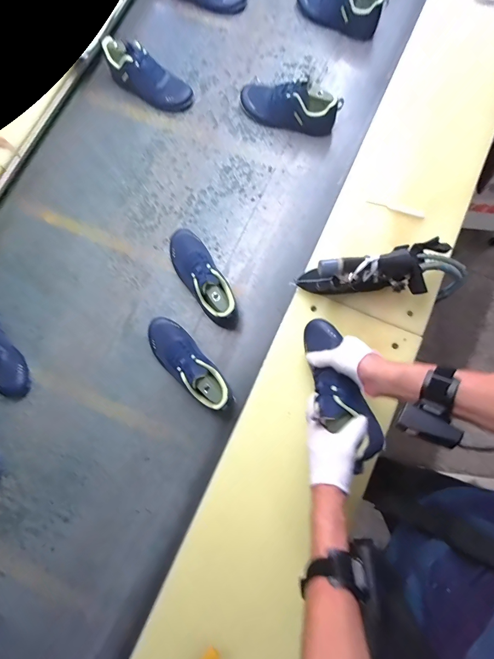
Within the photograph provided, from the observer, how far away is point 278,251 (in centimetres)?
74.0

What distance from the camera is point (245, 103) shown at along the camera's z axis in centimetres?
80.1

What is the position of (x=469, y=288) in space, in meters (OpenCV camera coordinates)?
(0.992, -0.185, 1.385)

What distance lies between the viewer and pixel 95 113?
837 mm

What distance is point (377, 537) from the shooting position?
60.6 centimetres

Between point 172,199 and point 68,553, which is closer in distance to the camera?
point 68,553

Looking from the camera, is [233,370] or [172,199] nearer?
[233,370]

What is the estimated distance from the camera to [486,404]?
364 mm

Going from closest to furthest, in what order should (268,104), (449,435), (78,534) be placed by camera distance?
(449,435) < (78,534) < (268,104)

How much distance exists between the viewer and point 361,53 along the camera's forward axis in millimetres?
857

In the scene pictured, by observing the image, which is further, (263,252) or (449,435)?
(263,252)

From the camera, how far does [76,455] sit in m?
0.660

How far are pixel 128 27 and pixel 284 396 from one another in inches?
45.39

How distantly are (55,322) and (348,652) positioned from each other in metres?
0.772

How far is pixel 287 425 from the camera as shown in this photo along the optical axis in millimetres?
606

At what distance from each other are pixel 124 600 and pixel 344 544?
492 millimetres

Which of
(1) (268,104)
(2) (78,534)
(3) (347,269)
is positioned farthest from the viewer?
(1) (268,104)

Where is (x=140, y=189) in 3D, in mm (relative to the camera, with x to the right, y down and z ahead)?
(-272, -357, 790)

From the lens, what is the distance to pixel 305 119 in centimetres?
76.4

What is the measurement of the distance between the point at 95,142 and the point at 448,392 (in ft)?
3.211

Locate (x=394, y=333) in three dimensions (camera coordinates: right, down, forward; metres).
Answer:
(0.297, 0.007, 0.626)

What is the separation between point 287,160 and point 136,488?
2.746 feet

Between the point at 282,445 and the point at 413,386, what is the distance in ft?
0.956
